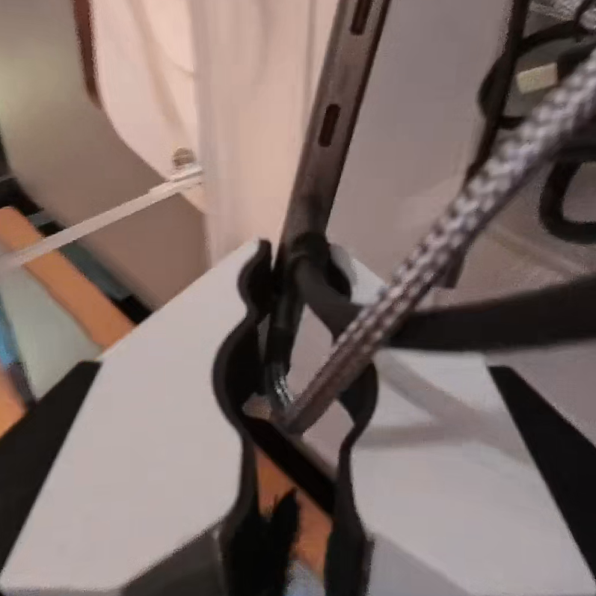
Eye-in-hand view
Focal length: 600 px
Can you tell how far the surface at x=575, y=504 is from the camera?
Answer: Looks like 2.9 in.
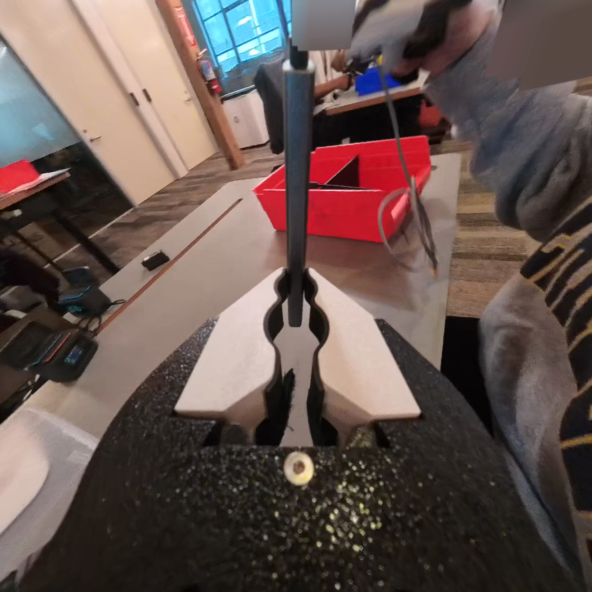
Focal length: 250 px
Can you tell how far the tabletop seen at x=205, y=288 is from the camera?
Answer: Looks like 19.6 in.
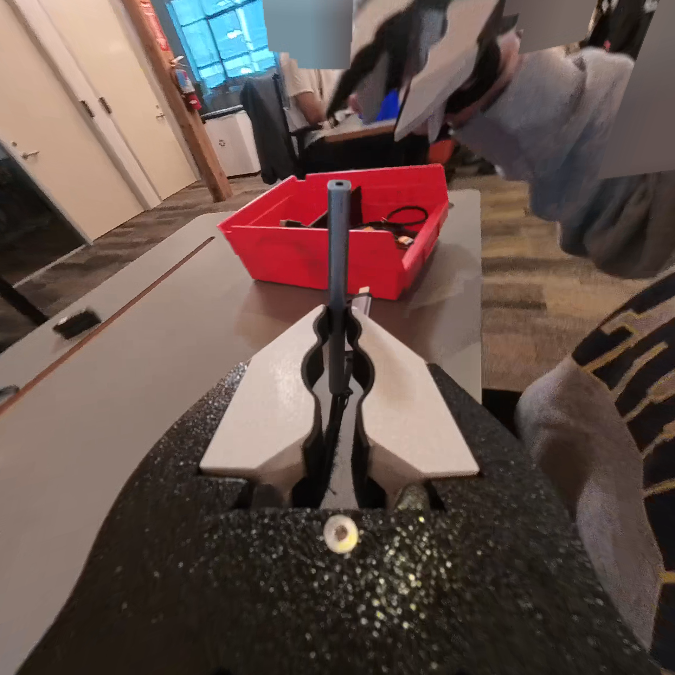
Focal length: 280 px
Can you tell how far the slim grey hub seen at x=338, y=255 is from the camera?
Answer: Looks like 4.6 in.
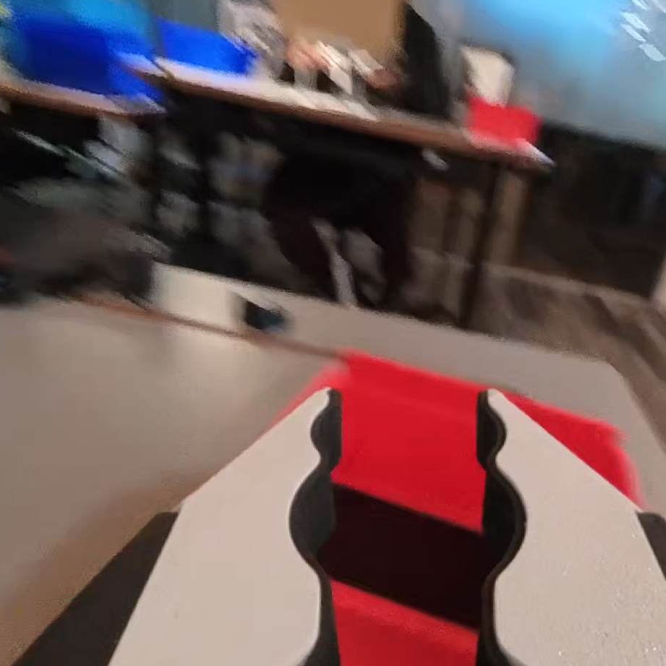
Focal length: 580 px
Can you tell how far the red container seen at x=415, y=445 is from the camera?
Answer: Looks like 17.7 in.
